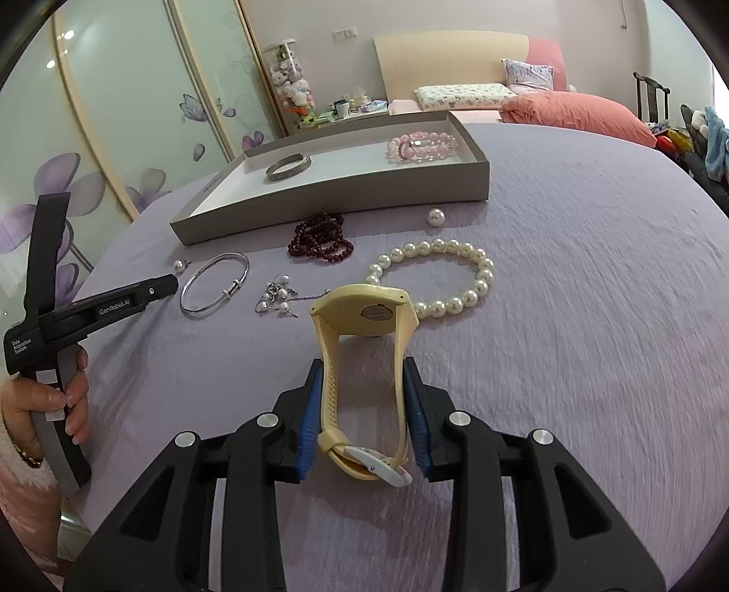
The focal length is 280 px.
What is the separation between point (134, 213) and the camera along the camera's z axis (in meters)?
0.747

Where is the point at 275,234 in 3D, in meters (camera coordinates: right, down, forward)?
(-0.079, -0.055, 0.241)

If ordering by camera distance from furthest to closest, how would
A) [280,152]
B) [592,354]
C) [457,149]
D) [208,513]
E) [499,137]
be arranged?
[280,152] → [499,137] → [457,149] → [592,354] → [208,513]

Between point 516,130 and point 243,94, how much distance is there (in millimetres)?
1880

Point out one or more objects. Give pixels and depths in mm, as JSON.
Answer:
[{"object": "yellow watch", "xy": [365, 355], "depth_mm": 142}, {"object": "tray", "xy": [479, 171], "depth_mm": 188}]

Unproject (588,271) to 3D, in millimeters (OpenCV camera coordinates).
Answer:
(147, -16, 140)

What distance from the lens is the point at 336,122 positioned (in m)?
1.666

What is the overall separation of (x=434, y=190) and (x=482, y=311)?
0.112m

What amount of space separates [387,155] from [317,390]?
0.297m

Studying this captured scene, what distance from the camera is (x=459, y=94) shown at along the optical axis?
135.1 centimetres

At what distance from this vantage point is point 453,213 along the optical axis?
0.676 ft

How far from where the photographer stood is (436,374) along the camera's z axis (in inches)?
4.98

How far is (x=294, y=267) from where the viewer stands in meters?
0.204

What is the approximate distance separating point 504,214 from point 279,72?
84.58 inches

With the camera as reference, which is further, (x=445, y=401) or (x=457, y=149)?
(x=457, y=149)

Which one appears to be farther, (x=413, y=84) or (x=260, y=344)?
(x=413, y=84)

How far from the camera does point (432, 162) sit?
0.272 meters

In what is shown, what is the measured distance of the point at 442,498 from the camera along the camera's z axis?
88mm
